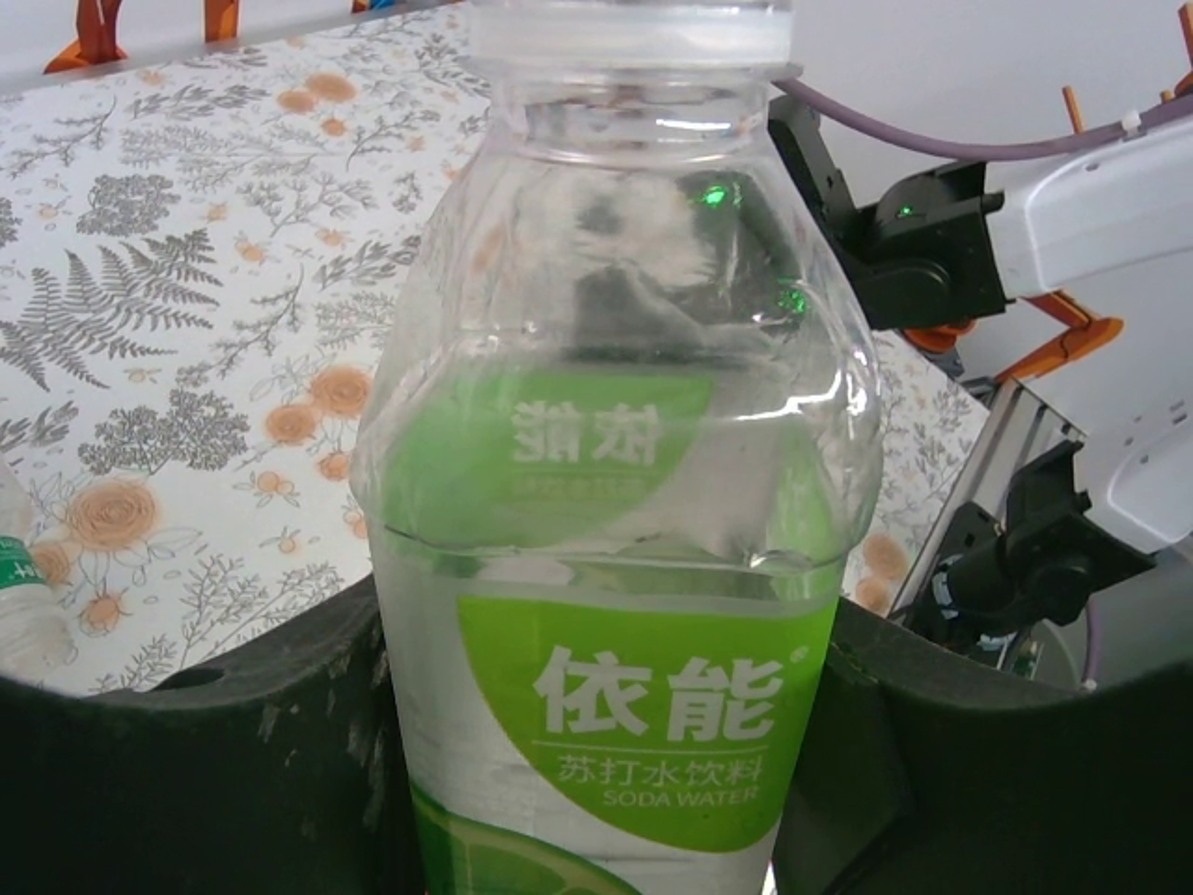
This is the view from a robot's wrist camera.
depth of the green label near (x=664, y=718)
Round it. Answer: It's 8 centimeters away.
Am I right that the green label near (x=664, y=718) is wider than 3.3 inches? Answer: no
